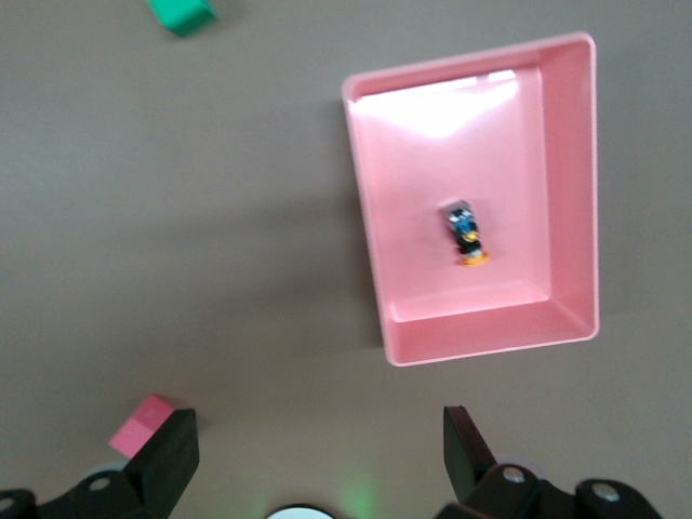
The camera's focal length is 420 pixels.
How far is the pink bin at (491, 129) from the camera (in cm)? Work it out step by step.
Real size ≈ 32.6 cm
Edge pixels: (466, 55), (514, 349)
Size in pixels = √((514 − 466)² + (349 − 55)²) = 298 px
Distance from the camera = focal length × real size / size in pixels = 420 × 32.6 / 298 = 45.9 cm
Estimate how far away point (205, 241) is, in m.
0.563
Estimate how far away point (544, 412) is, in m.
0.620
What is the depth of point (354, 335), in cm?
59.5
